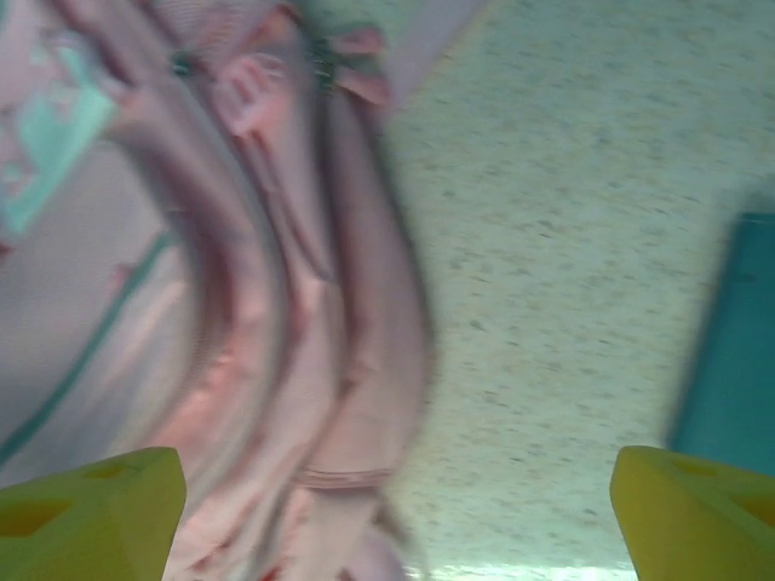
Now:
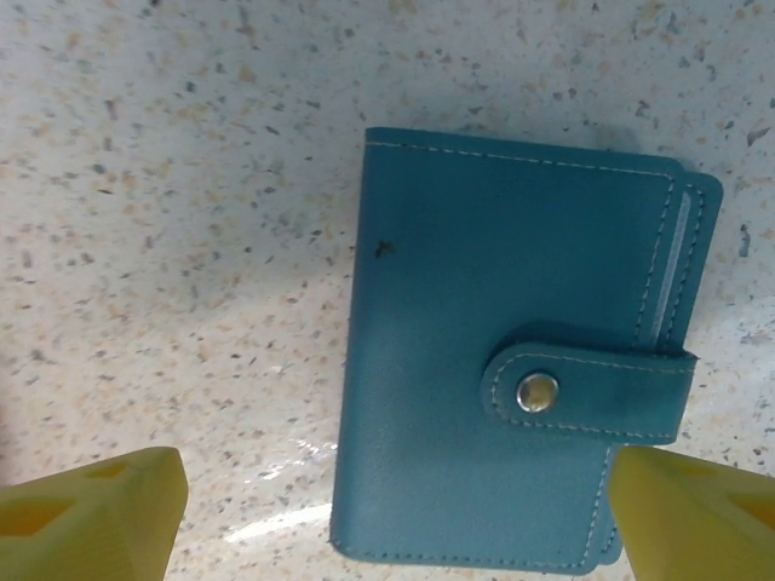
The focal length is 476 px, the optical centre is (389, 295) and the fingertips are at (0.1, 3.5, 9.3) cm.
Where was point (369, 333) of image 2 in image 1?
[727, 325]
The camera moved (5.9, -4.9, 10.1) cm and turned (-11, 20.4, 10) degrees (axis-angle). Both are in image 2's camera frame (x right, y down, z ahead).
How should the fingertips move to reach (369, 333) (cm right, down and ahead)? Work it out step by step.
Match in image 1: (727, 325)
Lens distortion: small
With the camera's turn undone = (727, 325) rotated by (11, -20.4, -10) degrees = (512, 198)
Parallax in x = 512 - 369 = 143 px
Pixels from centre = 512 - 389 = 123 px
Depth = (focal length * move right - pixels from centre * move ahead) / parallax = (476 * 5.9 - 123 * 10.1) / 143 = (2808.4 - 1242.3) / 143 = 1566.1 / 143 = 11.0 cm
Right of the camera = (x - centre x) * depth / focal length = (369 - 389) * 11.0 / 476 = -0.5 cm
Down from the camera = (y - centre y) * depth / focal length = (333 - 295) * 11.0 / 476 = 0.9 cm
From the fingertips = (right, down, depth) - fingertips = (-0.5, 0.9, 11.0) - (0.1, 3.5, 9.3) = (-0.6, -2.6, 1.7) cm
Would the fingertips close on that exact spot? no
